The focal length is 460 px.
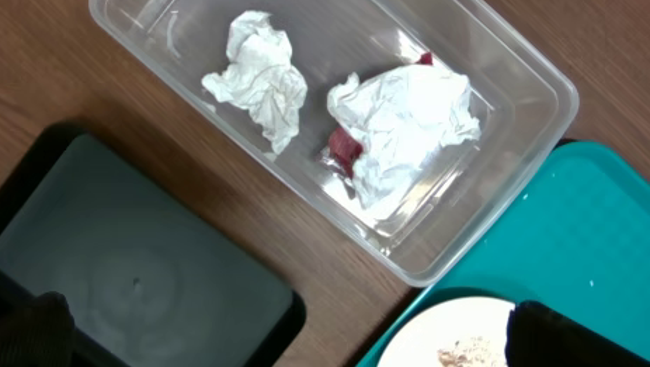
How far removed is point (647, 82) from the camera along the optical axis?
0.449m

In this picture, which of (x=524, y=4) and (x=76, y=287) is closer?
(x=76, y=287)

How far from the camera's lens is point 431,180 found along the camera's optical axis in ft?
1.407

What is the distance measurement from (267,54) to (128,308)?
26.1 centimetres

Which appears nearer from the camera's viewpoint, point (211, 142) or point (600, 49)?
point (211, 142)

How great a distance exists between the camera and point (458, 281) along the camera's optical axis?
1.445ft

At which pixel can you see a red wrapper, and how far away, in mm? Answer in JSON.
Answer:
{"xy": [346, 152], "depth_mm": 381}

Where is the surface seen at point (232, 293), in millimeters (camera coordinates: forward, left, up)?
(419, 86, -100)

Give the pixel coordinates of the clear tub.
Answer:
(515, 65)

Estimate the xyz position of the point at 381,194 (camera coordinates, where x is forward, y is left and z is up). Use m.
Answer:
(0.375, -0.044, -0.009)

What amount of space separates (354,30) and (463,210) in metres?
0.192

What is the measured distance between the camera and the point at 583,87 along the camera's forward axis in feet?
1.453

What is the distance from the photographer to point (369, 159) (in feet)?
1.190

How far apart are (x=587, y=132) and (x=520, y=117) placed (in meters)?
0.071

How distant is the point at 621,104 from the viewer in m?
0.448

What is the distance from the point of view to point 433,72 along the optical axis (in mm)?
378

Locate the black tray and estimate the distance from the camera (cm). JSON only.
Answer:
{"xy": [124, 260], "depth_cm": 40.5}

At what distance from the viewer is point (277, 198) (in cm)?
41.9

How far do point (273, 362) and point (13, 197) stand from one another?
272 mm

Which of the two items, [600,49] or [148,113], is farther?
[600,49]
